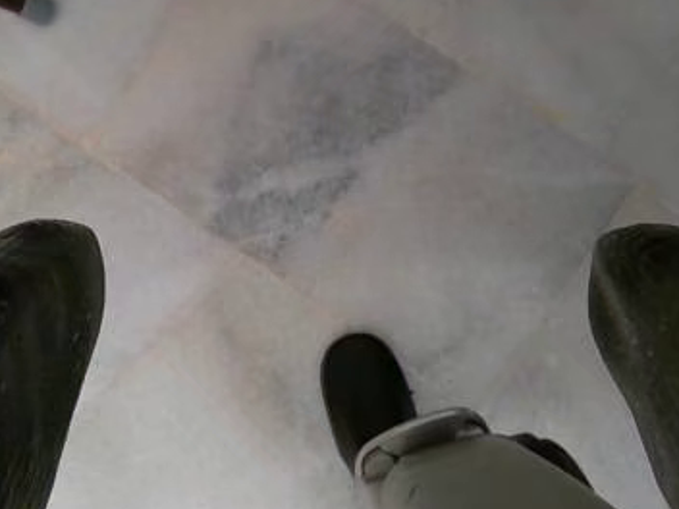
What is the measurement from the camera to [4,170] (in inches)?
27.22

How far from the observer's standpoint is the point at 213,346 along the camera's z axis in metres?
0.69

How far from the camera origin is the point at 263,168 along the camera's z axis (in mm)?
697

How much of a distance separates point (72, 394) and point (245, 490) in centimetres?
61.3

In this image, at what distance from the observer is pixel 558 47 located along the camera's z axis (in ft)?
2.34

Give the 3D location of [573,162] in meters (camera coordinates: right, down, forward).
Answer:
(0.207, -0.083, 0.705)

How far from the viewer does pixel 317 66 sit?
0.70m

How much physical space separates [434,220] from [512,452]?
1.399ft

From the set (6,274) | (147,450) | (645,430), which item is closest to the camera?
(6,274)

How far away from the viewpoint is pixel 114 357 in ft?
2.24

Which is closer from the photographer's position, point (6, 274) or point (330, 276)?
point (6, 274)

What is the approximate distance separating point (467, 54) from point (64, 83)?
1.214 ft

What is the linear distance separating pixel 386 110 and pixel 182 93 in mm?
186

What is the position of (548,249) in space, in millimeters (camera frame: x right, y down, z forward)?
(181, -6, 699)

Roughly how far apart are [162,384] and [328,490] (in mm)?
168

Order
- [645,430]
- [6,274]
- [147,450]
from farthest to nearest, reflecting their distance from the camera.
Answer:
[147,450] → [645,430] → [6,274]

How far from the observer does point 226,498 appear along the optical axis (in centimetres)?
67.9

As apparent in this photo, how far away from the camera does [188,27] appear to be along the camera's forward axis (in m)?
0.70

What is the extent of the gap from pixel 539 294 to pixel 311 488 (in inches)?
10.09

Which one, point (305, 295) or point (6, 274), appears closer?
point (6, 274)

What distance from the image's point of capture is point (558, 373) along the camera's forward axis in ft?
2.27

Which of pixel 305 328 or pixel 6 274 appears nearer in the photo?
pixel 6 274

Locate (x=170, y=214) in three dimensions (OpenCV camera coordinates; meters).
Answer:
(-0.151, -0.036, 0.692)
